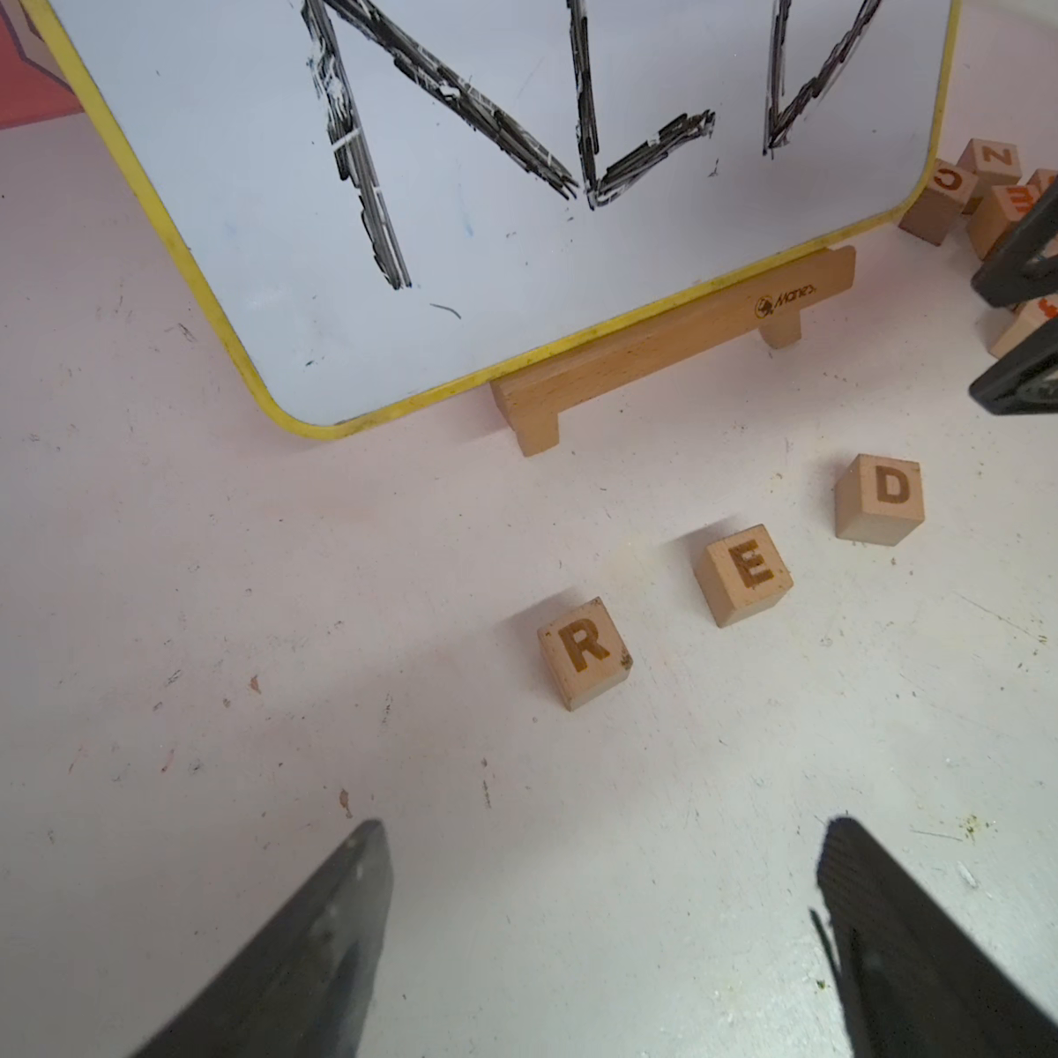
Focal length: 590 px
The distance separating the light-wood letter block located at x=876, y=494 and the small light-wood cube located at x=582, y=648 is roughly 0.157 m.
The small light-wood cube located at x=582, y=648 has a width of 0.030 m.
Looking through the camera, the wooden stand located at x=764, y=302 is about 0.283 m away.
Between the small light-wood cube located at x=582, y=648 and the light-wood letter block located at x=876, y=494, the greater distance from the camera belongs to the light-wood letter block.
